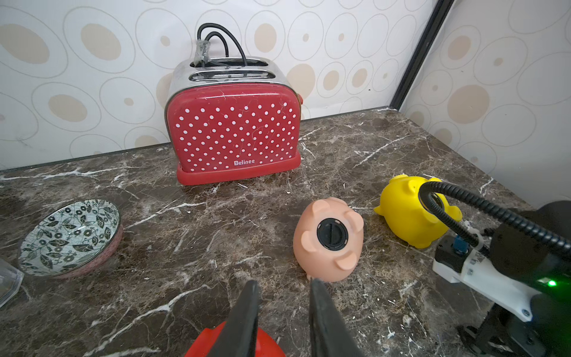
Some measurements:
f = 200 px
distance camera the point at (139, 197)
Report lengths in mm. 409 mm
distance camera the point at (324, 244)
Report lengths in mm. 274 mm
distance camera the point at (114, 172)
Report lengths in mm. 447 mm
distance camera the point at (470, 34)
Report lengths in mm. 566 mm
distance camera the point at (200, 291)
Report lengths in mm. 306 mm
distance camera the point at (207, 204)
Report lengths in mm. 411 mm
